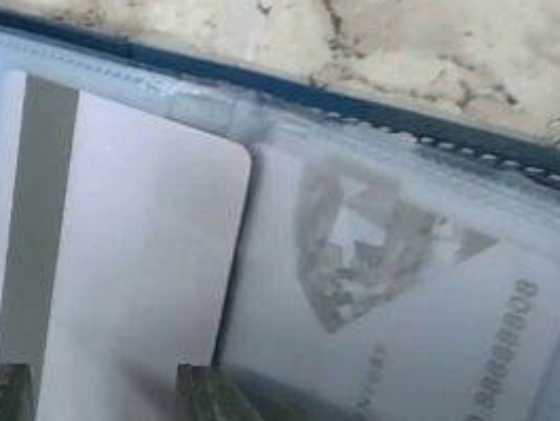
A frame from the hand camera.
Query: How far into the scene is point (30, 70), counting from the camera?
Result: 15.9 cm.
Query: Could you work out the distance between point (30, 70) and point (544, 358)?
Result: 9.7 cm.
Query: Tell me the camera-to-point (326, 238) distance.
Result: 13.4 cm.
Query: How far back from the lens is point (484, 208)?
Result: 12.1 cm.
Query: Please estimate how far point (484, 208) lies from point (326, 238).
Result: 2.3 cm.
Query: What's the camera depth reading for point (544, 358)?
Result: 11.9 cm.
